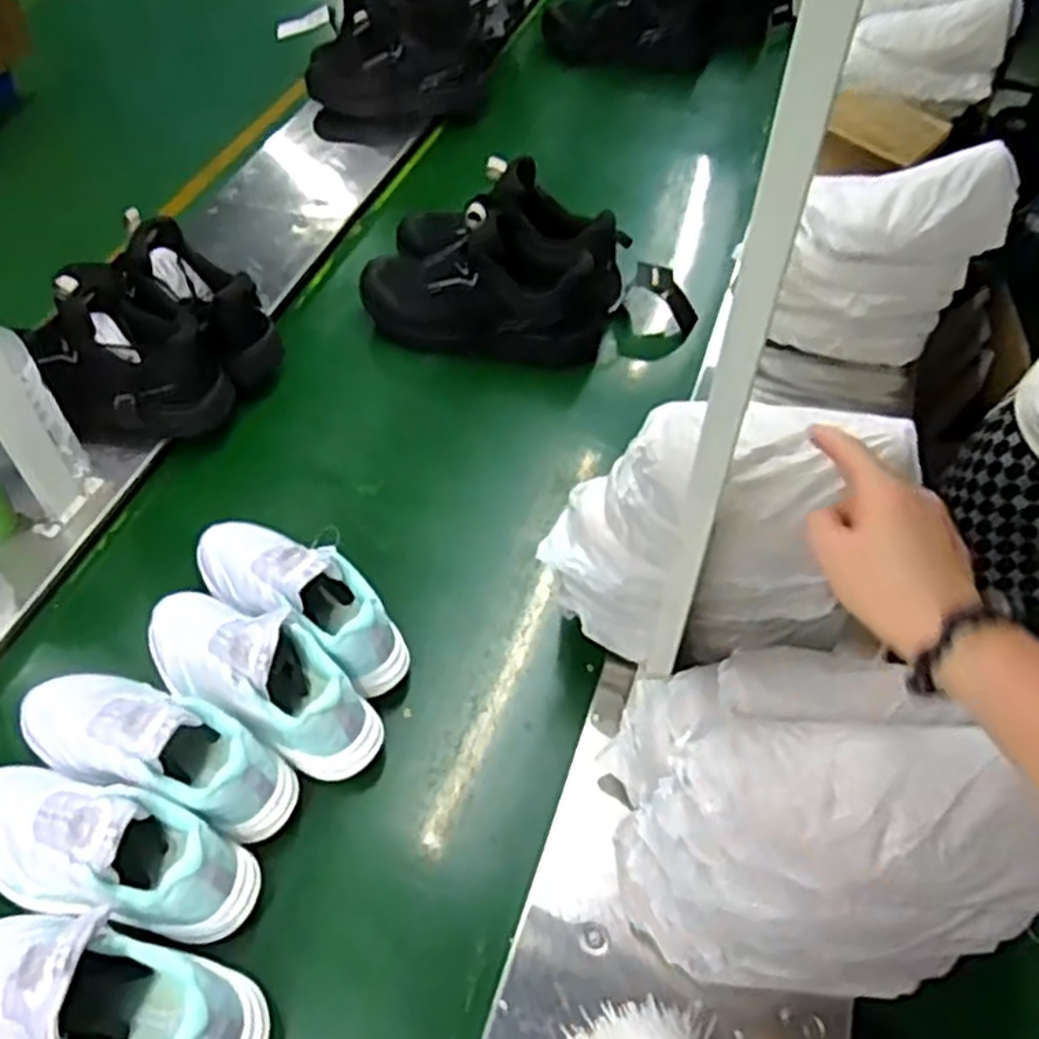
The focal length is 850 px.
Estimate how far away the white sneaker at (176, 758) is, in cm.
71.9
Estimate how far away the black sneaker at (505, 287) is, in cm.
106.3
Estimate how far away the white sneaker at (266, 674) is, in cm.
76.5
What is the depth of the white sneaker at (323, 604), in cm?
81.3
